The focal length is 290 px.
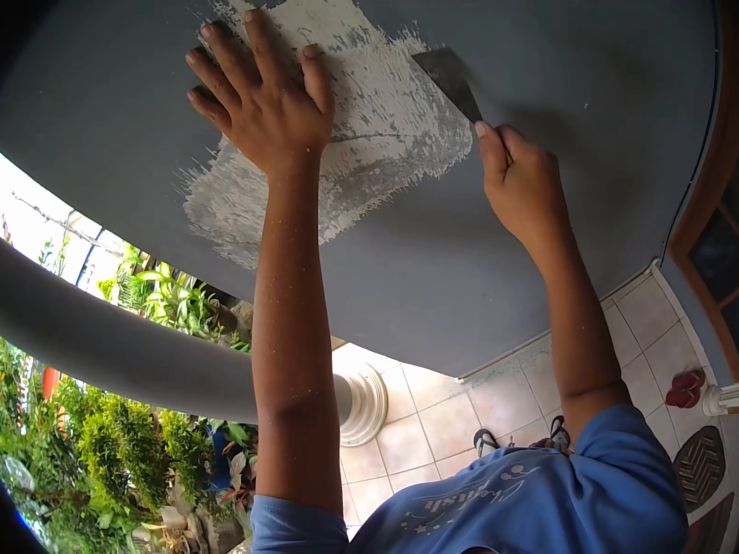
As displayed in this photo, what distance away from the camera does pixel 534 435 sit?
0.905 meters

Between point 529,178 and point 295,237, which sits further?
point 295,237

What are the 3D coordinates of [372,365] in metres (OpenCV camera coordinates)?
(0.015, 0.535, 1.667)

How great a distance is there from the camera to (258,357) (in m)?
0.240

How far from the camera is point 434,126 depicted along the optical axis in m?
0.280

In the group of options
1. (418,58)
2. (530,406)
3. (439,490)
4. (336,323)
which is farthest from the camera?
(530,406)

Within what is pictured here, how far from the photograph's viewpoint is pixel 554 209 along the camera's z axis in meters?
0.199

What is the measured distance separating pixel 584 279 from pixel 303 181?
0.280 m

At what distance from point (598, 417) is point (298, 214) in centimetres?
36.3

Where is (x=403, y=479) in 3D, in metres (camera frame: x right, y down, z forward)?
(0.160, 1.062, 1.211)

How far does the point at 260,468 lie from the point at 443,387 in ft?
4.352

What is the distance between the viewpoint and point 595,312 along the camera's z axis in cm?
22.5

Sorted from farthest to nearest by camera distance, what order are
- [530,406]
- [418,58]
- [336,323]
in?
[530,406], [336,323], [418,58]

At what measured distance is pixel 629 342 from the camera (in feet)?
2.909

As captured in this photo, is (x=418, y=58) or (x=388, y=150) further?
(x=388, y=150)

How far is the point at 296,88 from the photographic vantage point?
0.200m

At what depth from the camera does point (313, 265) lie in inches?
10.13

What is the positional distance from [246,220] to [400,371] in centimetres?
142.4

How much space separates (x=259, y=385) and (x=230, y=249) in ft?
0.642

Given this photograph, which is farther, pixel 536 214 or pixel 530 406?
pixel 530 406

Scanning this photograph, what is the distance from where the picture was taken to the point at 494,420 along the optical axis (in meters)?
1.149

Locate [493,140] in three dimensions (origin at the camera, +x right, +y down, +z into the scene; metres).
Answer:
(0.105, -0.119, 0.208)

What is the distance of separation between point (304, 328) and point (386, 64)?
0.841ft
